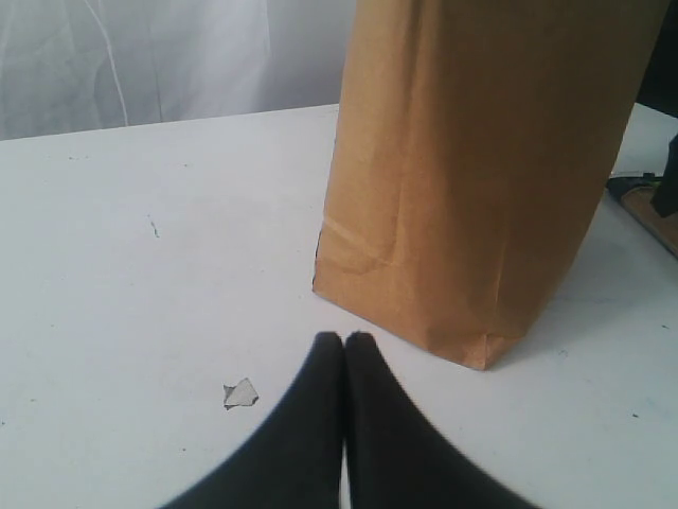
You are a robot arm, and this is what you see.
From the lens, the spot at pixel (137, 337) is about 35.1 cm away.
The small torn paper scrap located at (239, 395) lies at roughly 31.4 cm from the camera.
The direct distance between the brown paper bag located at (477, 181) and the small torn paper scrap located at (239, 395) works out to 18.5 cm.
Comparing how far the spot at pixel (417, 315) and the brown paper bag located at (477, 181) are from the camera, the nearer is the brown paper bag located at (477, 181).
